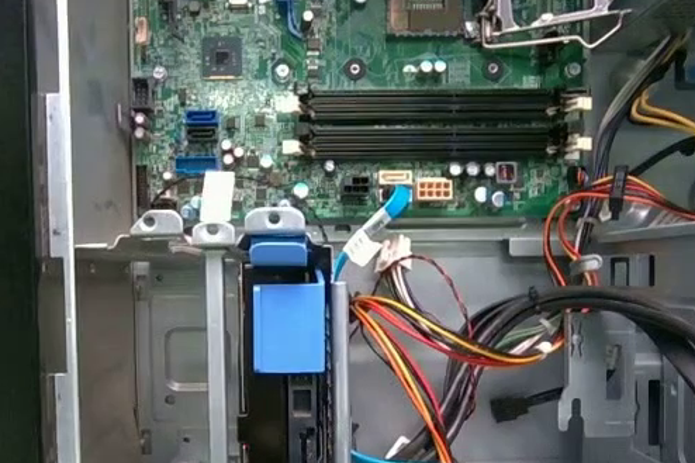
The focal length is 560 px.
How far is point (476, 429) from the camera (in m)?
0.325
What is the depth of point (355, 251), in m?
0.253
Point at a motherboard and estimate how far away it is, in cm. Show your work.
Position in the image: (324, 73)
Opposite edges: (132, 84), (584, 84)
Size in pixels = 584 - 132 = 452 px
True size ≈ 24.6 cm
Distance from the camera = focal length × true size / size in pixels = 560 × 24.6 / 452 = 30.5 cm
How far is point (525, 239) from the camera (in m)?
0.311
